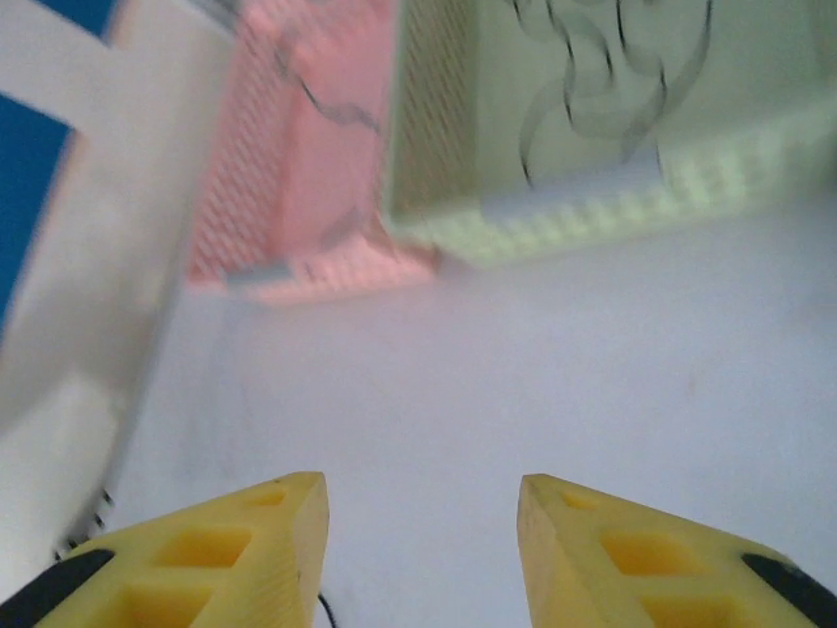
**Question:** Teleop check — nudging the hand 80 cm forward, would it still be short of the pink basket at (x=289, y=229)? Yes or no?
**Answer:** No

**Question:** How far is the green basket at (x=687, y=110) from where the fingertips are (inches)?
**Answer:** Close to 10.6 in.

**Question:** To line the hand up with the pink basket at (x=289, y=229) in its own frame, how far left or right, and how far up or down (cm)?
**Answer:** Shift 12.4 cm to the left and 7.4 cm down.

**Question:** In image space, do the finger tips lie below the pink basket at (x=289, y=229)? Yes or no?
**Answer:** Yes.

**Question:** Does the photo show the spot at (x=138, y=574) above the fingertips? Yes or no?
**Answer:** No.

